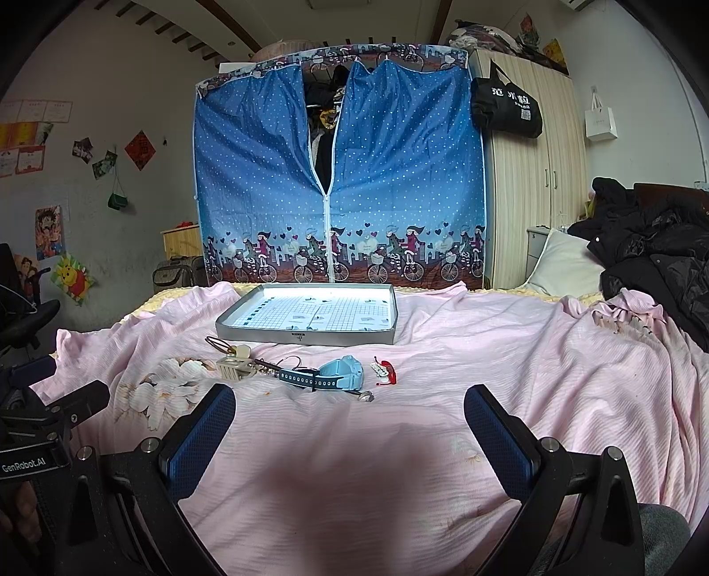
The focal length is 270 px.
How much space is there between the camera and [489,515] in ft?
0.482

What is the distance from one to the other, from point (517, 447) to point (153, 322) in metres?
0.594

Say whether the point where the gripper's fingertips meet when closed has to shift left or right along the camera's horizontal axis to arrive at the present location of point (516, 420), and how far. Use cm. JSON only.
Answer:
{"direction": "right", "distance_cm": 5.6}

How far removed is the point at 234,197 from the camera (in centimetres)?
124.7

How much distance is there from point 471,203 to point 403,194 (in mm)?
339

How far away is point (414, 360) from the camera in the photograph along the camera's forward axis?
410 millimetres

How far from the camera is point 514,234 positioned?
1200 millimetres

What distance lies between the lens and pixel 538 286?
78.2 cm

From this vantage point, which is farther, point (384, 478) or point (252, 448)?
point (252, 448)

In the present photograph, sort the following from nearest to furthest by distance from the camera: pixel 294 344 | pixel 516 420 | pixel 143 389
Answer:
pixel 516 420, pixel 143 389, pixel 294 344

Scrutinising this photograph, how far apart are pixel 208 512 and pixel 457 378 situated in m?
0.341

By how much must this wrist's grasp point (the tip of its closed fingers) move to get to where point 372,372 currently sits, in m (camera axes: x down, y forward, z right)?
(0.057, 0.264, 0.032)

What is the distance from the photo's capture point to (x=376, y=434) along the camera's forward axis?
0.259m

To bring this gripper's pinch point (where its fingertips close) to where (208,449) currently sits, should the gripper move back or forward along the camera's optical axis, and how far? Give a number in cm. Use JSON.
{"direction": "back", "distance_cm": 5.3}

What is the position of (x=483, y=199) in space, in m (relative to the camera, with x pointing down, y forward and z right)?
(-0.546, 1.159, 0.662)

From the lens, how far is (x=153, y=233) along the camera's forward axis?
2102 millimetres

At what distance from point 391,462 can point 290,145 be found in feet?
4.375

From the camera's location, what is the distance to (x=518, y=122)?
864 mm

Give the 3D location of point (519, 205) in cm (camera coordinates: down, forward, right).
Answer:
(-53.5, 114.1, 87.4)

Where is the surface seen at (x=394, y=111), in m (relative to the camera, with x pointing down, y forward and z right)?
(-0.934, 1.029, 0.210)

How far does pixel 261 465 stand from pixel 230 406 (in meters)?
0.159

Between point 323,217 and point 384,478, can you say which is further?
point 323,217

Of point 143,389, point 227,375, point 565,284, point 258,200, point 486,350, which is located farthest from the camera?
point 258,200

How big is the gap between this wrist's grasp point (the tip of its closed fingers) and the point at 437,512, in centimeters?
14.8

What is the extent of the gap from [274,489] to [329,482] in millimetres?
49

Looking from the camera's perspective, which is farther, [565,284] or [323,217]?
[323,217]

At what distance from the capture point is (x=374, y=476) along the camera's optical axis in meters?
0.208
